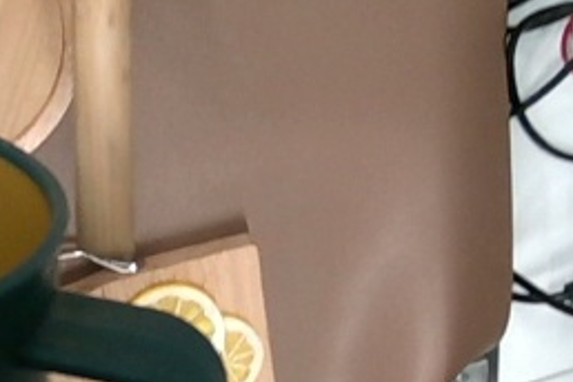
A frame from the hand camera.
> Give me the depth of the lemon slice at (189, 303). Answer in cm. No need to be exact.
Around 46 centimeters
